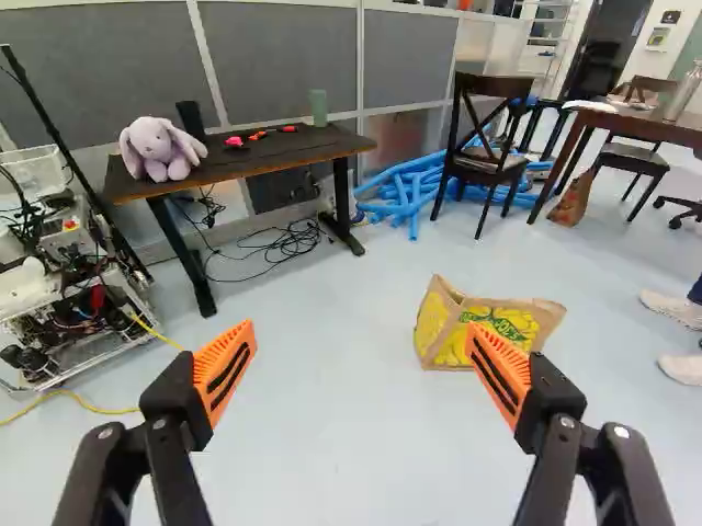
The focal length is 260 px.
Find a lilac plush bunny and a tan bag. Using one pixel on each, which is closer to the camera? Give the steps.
Lilac plush bunny: pixel (157, 148), depth: about 82.4 cm
Tan bag: pixel (524, 322), depth: about 98.1 cm
Compare the depths: 82.4 < 98.1
Closer to the camera: lilac plush bunny
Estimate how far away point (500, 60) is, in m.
2.281
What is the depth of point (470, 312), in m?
0.998
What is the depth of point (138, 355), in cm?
110.0
